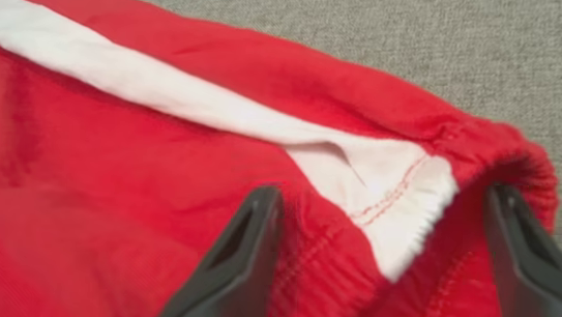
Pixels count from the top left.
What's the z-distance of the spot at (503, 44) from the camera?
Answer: approximately 14.8 cm
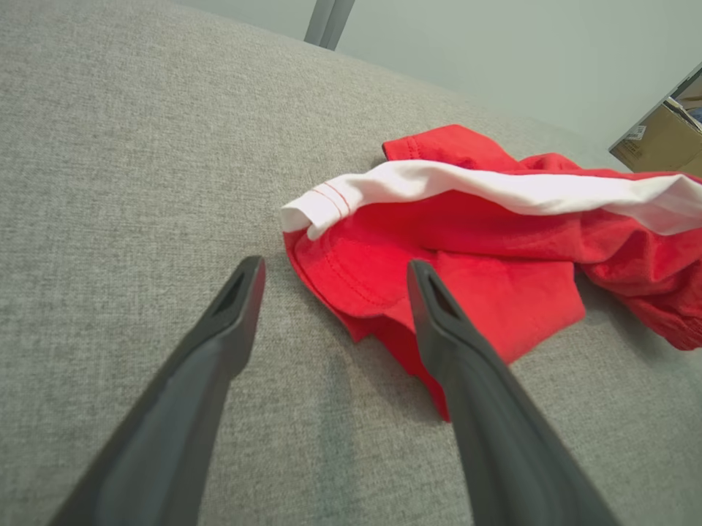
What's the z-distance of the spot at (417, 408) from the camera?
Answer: approximately 13.3 cm
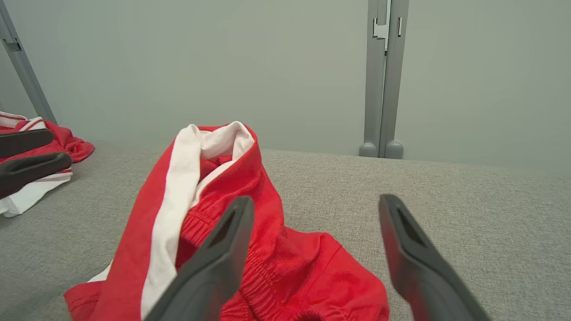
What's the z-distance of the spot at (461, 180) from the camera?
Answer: approximately 34.1 cm
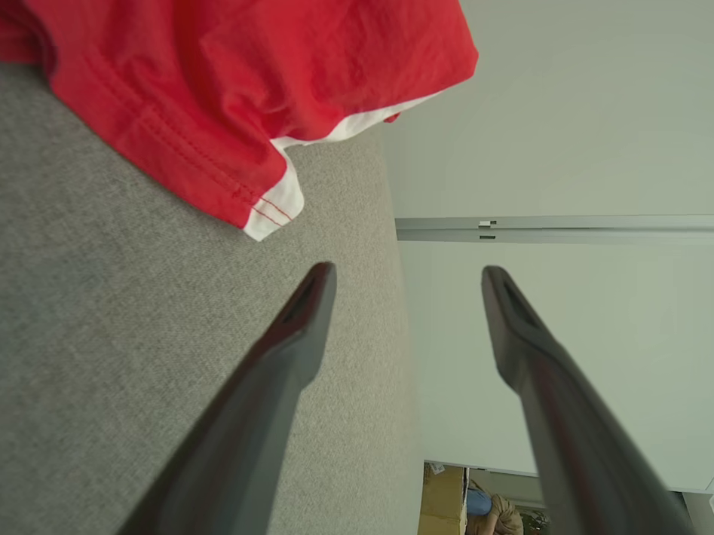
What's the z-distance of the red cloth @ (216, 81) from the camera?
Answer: approximately 12.1 cm
